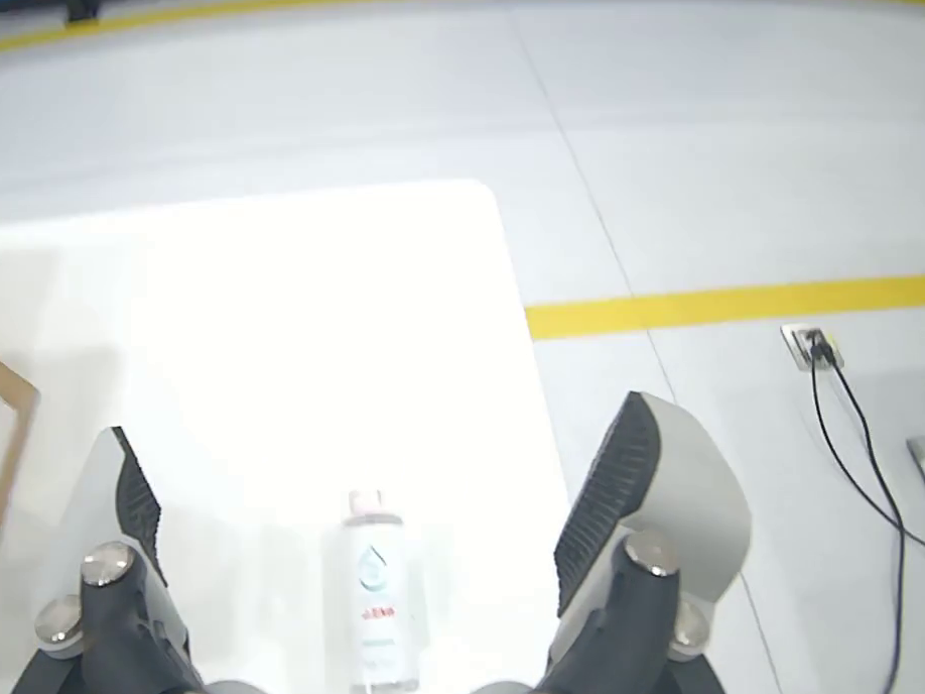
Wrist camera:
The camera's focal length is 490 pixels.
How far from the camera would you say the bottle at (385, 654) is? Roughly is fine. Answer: The bottle at (385, 654) sits about 25 centimetres away.
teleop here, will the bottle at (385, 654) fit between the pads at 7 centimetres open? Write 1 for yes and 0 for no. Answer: 1
